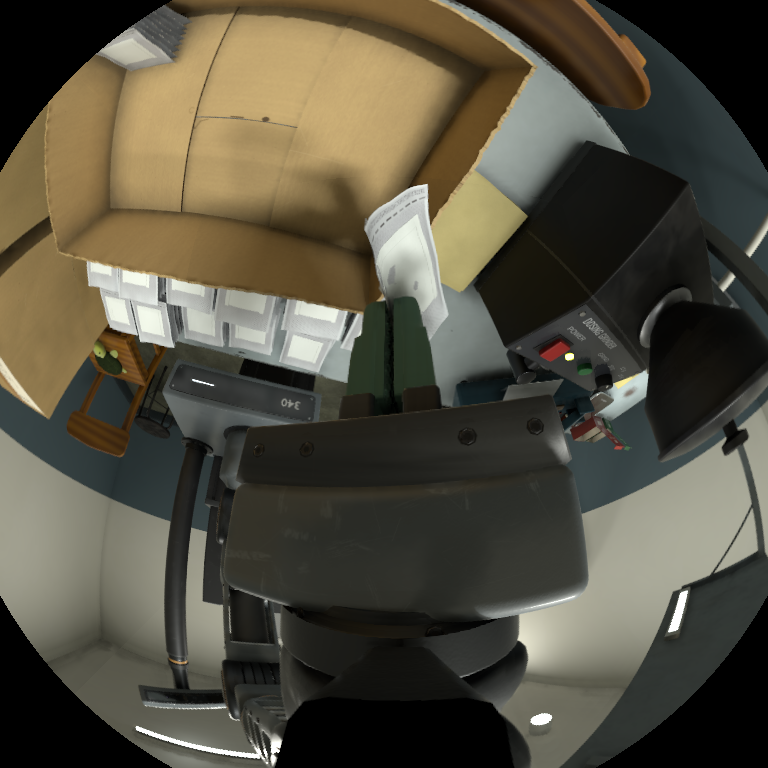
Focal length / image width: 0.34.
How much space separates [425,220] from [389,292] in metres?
0.05

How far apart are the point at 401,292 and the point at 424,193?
54 mm

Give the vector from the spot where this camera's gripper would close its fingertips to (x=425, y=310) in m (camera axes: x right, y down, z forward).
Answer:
(0.016, -0.014, 0.015)

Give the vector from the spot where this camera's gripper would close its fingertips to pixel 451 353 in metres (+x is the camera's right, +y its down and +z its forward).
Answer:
(0.111, -0.026, 0.323)

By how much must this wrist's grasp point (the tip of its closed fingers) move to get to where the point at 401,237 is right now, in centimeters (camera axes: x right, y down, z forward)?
(0.1, -3.8, -2.3)

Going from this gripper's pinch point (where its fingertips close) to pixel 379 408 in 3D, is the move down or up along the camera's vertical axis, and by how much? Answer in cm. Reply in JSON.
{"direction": "down", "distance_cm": 3.5}

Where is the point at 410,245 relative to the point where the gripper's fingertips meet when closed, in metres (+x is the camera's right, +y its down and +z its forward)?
(0.005, -0.038, -0.016)

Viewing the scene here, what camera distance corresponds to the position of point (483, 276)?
0.31 meters

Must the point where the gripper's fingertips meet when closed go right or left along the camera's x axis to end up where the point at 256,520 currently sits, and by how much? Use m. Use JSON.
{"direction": "left", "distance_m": 0.042}

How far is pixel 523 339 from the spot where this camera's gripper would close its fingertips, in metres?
0.17

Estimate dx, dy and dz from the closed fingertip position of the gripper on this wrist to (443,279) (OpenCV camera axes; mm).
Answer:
(69, -107, 186)

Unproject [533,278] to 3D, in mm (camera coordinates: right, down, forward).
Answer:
(154, -109, 227)

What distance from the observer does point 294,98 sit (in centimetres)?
13.4

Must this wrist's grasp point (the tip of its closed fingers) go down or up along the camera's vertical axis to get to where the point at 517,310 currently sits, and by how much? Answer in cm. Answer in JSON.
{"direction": "up", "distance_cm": 4.9}

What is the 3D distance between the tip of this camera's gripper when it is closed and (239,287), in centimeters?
16.3

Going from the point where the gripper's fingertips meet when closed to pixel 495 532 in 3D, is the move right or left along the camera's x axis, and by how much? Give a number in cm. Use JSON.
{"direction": "right", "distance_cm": 1.6}

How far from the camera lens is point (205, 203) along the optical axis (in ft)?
0.69

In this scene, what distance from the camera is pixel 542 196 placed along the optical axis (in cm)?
22.1

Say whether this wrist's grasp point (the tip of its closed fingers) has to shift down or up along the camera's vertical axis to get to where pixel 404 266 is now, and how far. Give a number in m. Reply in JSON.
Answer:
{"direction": "up", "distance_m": 0.027}

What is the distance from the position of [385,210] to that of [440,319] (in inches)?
3.38
